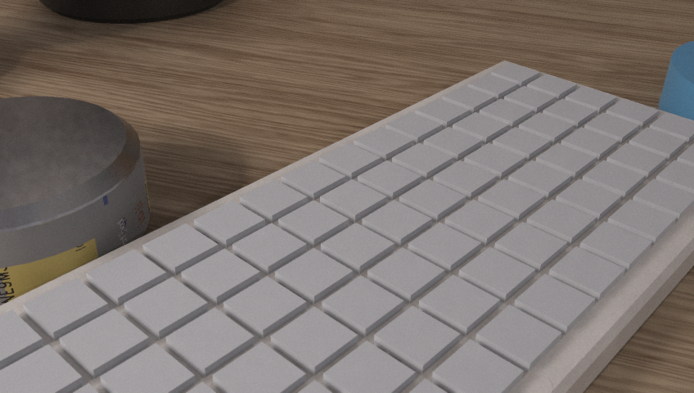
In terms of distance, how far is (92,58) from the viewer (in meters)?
0.390

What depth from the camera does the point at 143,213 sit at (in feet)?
0.812

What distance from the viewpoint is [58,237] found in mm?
214

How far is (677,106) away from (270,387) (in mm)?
242

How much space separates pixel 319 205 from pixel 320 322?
5.7 centimetres

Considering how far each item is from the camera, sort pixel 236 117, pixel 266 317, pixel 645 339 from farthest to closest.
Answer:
pixel 236 117, pixel 645 339, pixel 266 317

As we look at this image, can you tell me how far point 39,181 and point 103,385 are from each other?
0.234ft

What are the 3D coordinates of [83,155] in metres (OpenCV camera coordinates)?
(-0.083, -0.013, 0.232)

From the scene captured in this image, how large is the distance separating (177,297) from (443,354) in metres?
0.074

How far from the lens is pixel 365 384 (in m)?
0.178

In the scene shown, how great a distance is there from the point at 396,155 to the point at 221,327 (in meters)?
0.108

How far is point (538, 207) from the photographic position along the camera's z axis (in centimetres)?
25.2

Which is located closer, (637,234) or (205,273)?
(205,273)

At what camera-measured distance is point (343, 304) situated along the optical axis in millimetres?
202

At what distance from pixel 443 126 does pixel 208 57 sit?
155mm

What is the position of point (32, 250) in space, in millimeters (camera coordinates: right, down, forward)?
(-90, 15, 211)

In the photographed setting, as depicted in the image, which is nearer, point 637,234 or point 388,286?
point 388,286

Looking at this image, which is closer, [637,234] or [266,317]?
[266,317]

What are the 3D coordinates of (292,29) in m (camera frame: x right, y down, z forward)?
(-0.032, -0.098, 0.434)

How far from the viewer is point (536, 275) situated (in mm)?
220

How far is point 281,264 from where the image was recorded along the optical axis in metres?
0.220

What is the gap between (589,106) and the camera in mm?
316

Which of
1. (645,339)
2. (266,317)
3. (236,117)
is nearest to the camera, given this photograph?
(266,317)
